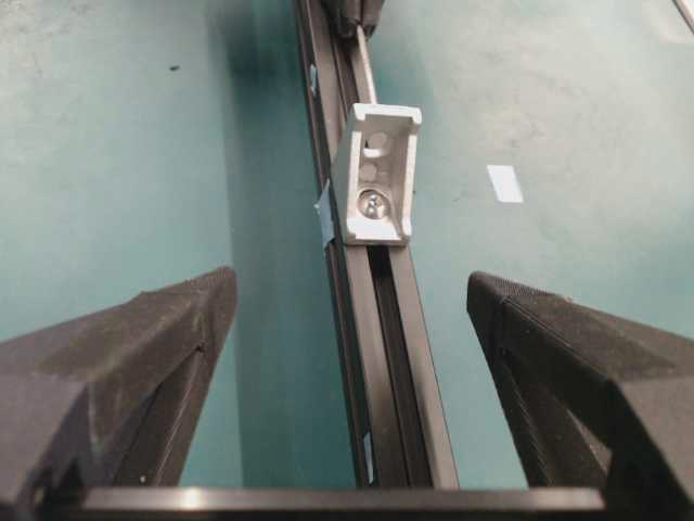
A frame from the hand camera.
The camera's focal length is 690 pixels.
**Out of the point at (307, 297) and the point at (192, 475), which one is the farther away?**
The point at (307, 297).

**Does the camera see the point at (342, 88) at a greater distance than the point at (556, 308)? Return a boolean.**
True

**Between the point at (66, 194) and the point at (646, 118), which is at greater depth?**
The point at (646, 118).

**Say the depth of the point at (208, 472). I need it in centimeters.**
18.5 centimeters.

